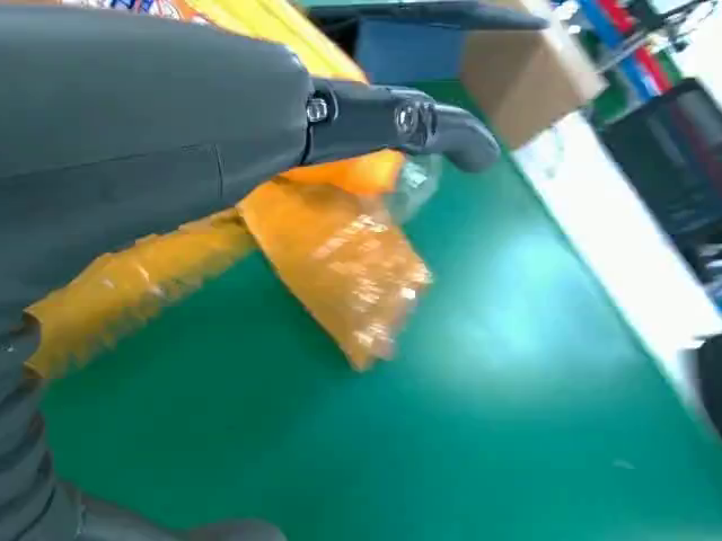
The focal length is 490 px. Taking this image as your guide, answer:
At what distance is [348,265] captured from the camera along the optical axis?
1.073 feet

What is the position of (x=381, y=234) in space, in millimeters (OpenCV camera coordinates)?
(16, -26, 362)

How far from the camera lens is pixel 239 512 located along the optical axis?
21.7cm

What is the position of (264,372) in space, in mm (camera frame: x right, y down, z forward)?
(-52, 55, 261)

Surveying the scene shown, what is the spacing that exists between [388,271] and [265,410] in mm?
141

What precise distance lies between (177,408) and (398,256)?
0.645 feet

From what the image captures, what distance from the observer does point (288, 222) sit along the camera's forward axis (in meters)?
0.31

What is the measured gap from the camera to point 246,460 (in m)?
0.23

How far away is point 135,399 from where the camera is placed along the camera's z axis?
8.45 inches

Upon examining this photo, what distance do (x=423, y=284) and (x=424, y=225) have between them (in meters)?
0.07

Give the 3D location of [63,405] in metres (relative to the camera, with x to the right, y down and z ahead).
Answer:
(-0.121, 0.055, 0.197)

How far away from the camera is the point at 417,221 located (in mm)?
419

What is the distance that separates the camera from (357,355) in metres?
0.30

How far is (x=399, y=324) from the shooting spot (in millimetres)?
341

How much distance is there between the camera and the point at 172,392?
22.6 cm
